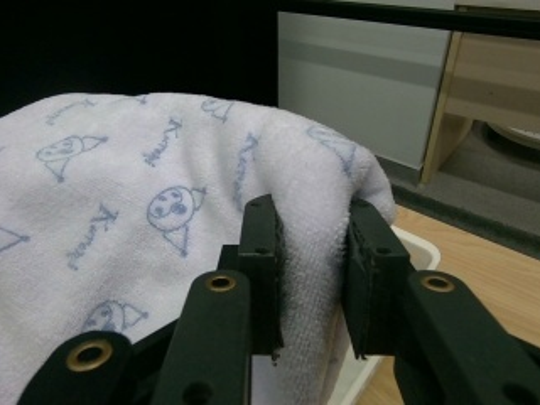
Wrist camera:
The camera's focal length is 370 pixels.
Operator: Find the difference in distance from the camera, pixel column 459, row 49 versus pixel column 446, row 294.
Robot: around 108.4 centimeters
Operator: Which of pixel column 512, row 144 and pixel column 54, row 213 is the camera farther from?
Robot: pixel column 512, row 144
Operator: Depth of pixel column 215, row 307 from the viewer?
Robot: around 6.3 centimeters
